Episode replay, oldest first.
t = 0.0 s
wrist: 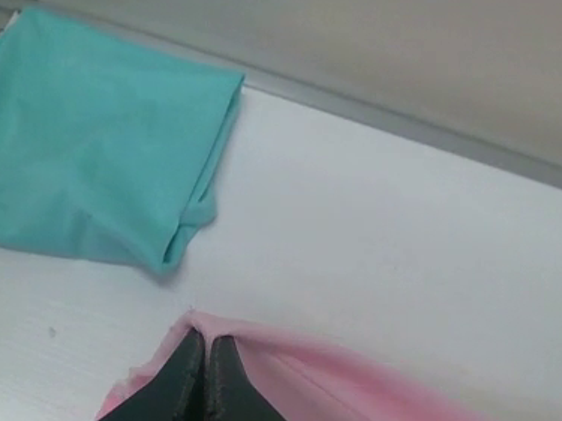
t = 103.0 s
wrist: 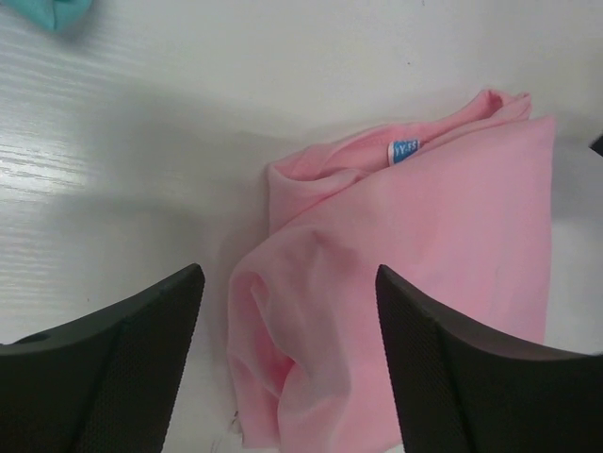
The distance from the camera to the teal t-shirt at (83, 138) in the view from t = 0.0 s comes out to 46.4 cm.
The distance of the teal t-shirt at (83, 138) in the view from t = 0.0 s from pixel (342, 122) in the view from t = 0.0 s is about 24.4 cm.
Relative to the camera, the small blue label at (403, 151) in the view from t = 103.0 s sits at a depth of 22.8 cm.
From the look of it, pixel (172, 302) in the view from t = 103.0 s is 11.6 cm from the camera.
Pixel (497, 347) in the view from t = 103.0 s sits 7.0 cm from the camera.
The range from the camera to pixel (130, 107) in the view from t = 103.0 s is 16.8 cm.
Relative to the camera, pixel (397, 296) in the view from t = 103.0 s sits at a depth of 11.6 cm.
